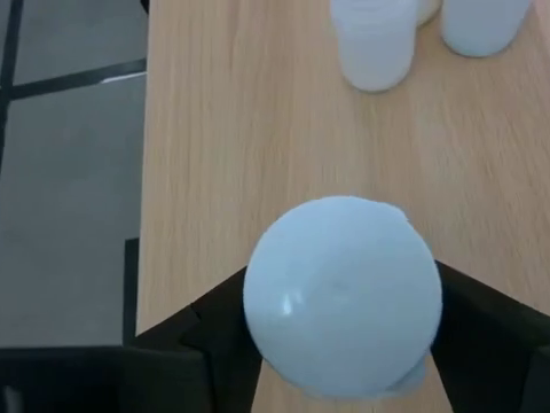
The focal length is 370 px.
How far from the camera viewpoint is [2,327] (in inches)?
51.51

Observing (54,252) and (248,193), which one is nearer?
(248,193)

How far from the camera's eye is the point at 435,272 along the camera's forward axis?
2.89 inches

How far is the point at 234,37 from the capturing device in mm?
197

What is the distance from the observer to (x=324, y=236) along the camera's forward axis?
7.5 centimetres

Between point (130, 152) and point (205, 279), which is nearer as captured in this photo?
point (205, 279)

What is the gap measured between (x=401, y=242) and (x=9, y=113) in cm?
187.3

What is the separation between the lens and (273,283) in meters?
0.07

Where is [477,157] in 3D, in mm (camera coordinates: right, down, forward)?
(84, -20, 147)

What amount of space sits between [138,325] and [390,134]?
0.462ft

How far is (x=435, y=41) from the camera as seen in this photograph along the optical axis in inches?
6.50

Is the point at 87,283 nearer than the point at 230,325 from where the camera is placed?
No

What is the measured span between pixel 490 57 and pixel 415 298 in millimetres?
139

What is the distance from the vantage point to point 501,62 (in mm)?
155

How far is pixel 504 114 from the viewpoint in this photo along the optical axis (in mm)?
148

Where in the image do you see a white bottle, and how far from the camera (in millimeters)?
(340,295), 70 millimeters

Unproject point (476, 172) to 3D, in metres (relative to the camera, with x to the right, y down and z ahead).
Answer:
(0.083, -0.014, 0.146)

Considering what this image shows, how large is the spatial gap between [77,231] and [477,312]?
1.44 meters
